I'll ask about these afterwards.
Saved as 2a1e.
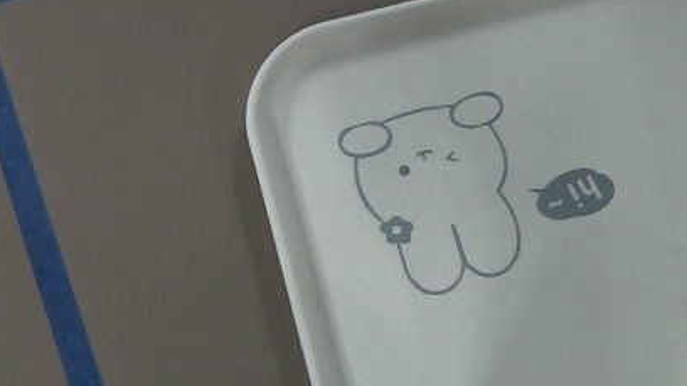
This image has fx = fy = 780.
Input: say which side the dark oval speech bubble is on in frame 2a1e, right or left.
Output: Right
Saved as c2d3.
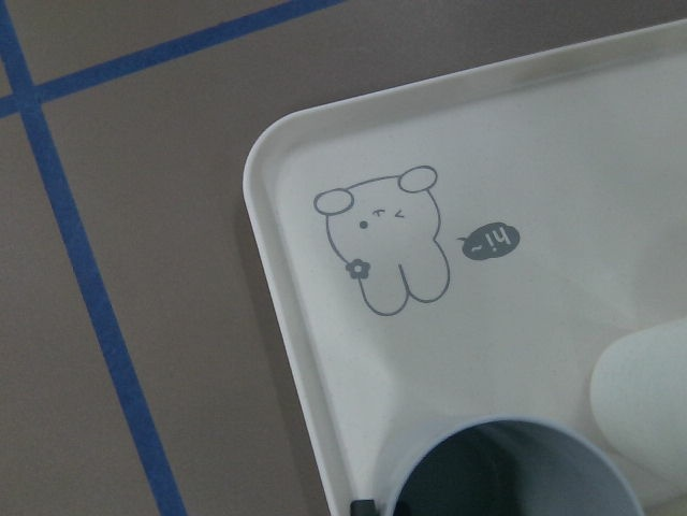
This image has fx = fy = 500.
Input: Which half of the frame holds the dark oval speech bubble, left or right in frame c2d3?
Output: Right
